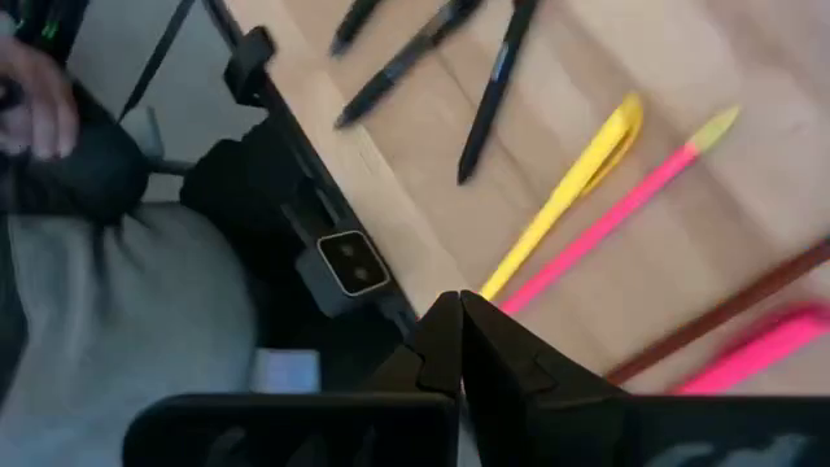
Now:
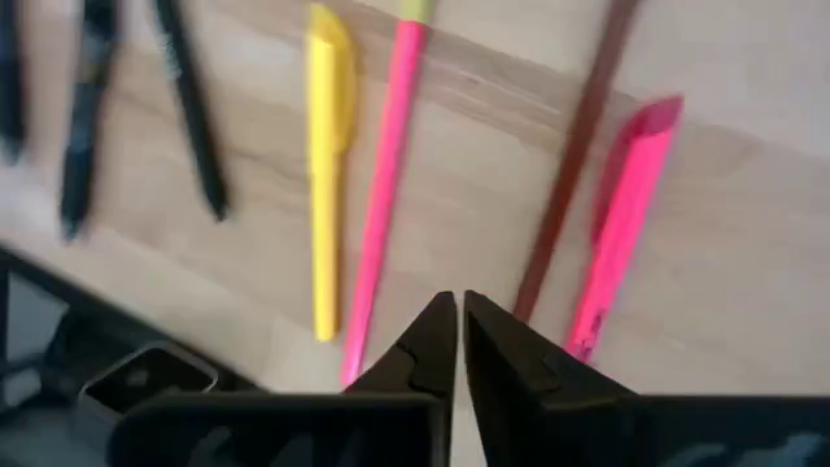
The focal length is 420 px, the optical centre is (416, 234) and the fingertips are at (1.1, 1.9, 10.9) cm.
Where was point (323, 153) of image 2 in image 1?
[569, 191]
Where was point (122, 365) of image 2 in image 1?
[338, 235]
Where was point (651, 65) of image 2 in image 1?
out of view
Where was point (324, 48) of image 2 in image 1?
[620, 129]
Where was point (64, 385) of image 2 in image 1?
[299, 229]
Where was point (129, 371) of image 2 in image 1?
[342, 242]
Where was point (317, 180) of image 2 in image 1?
[550, 204]
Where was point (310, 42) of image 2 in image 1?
[612, 117]
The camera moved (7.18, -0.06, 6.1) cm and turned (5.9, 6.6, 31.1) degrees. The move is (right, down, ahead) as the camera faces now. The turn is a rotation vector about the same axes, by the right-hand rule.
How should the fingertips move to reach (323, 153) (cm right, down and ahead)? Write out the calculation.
In image 1: (569, 191)
Lens distortion: small
Without the rotation = (569, 191) rotated by (-5.9, -6.6, -31.1) degrees = (486, 176)
Parallax in x = 486 − 323 = 163 px
Pixels from centre = 486 − 416 = 70 px
Depth = (focal length × move right − pixels from centre × move ahead) ÷ parallax = (420 × 7.18 − 70 × 6.1) ÷ 163 = (3015.6 − 427) ÷ 163 = 2588.6 ÷ 163 = 15.9 cm
Right of the camera = (x − centre x) × depth ÷ focal length = (323 − 416) × 15.9 ÷ 420 = -3.5 cm
Down from the camera = (y − centre y) × depth ÷ focal length = (153 − 234) × 15.9 ÷ 420 = -3.1 cm
From the fingertips = (right, down, depth) − fingertips = (-3.5, -3.1, 15.9) − (1.1, 1.9, 10.9) = (-4.6, -5.0, 5.0) cm
If I closed now, would that point be between the fingertips? no
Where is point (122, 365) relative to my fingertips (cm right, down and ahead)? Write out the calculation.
In image 1: (338, 235)
Lens distortion: small
Without the rotation = (338, 235) rotated by (-5.9, -6.6, -31.1) degrees = (312, 332)
Parallax in x = 312 − 122 = 190 px
Pixels from centre = 312 − 416 = -104 px
Depth = (focal length × move right − pixels from centre × move ahead) ÷ parallax = (420 × 7.18 − (-104) × 6.1) ÷ 190 = (3015.6 − (-634.4)) ÷ 190 = 3650 ÷ 190 = 19.2 cm
Right of the camera ≈ -13.6 cm
Down from the camera ≈ 6.1 cm
From the fingertips = (right, down, depth) − fingertips = (-13.6, 6.1, 19.2) − (1.1, 1.9, 10.9) = (-14.7, 4.2, 8.3) cm
If I closed now, would that point be between the fingertips? no
